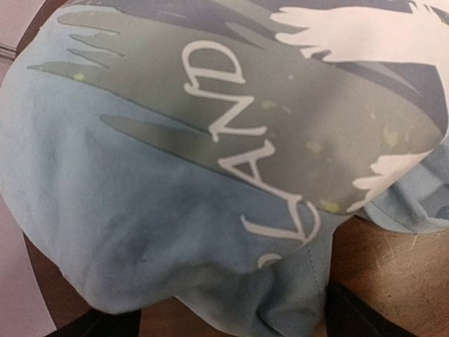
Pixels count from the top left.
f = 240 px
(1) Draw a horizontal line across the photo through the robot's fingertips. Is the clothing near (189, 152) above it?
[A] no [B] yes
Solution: [B]
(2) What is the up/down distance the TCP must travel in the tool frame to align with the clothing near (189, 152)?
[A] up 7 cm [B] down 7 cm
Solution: [A]
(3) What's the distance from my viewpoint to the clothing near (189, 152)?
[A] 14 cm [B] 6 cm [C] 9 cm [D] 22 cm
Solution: [B]
